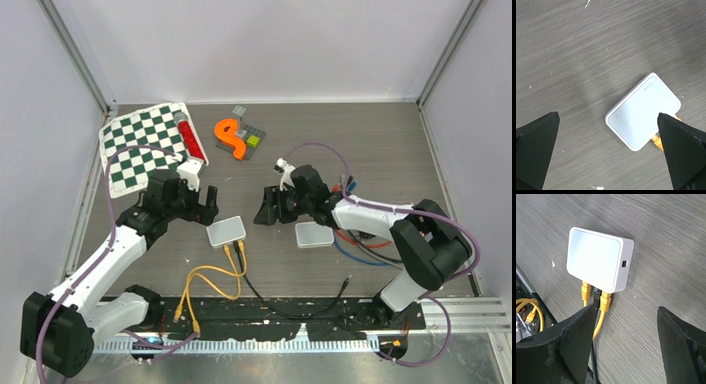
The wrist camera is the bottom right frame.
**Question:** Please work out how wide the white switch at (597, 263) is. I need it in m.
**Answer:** 0.069 m

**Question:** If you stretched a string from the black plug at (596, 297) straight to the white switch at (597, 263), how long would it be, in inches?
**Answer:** 2.0 in

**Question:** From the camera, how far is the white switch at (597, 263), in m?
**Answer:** 0.220 m

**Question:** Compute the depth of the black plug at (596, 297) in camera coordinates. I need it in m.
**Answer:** 0.244 m

